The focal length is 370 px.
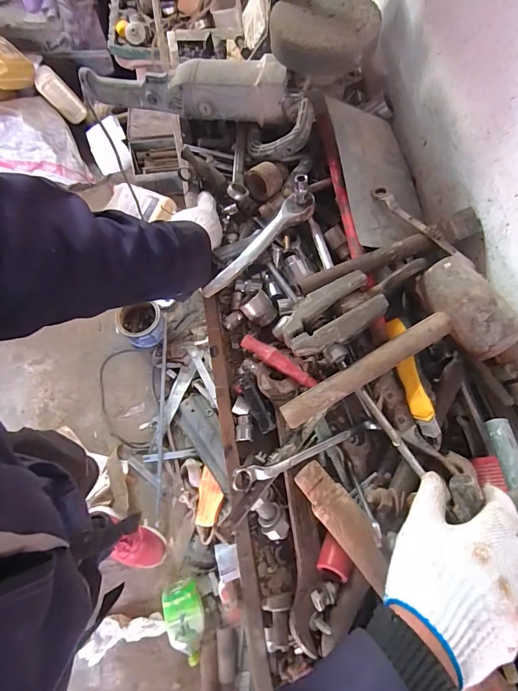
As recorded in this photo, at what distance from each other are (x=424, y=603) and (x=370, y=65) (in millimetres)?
747

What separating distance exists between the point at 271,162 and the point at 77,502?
538 mm

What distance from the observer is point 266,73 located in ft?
1.66

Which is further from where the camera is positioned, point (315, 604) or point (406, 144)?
point (406, 144)

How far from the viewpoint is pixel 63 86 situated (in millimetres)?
1538

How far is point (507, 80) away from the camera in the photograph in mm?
360

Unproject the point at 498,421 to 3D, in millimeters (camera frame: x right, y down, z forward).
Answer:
(277, 83, 428)

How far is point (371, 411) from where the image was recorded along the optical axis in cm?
44.0

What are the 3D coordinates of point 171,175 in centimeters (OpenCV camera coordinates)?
(-39.0, -77.2, 161.3)

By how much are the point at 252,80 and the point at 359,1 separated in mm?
172

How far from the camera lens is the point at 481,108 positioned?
40.0cm

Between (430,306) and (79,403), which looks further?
(79,403)

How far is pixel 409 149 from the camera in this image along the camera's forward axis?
55.7 cm

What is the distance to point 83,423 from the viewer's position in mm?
1407

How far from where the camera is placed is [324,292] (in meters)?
0.44

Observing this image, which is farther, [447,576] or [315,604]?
[315,604]

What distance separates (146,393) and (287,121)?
1.15 metres

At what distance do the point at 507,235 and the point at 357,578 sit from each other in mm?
412

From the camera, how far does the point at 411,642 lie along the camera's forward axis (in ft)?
0.98

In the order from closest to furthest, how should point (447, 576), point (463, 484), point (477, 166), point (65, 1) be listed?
point (447, 576), point (463, 484), point (477, 166), point (65, 1)

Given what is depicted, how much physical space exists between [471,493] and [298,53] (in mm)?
539

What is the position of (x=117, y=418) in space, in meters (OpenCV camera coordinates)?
(-0.508, 0.248, 1.430)

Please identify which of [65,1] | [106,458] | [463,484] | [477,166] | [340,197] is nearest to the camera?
[463,484]
